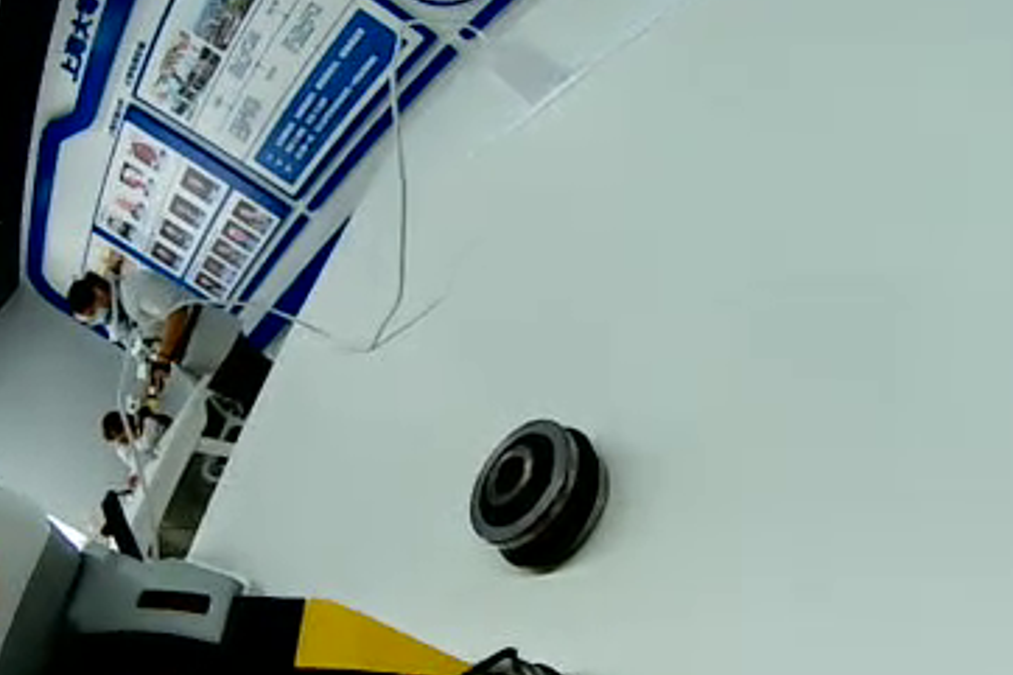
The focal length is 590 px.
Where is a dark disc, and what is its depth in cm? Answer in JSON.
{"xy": [538, 491], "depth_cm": 16.4}
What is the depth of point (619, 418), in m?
0.181
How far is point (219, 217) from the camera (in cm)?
289.0
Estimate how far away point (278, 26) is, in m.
1.935
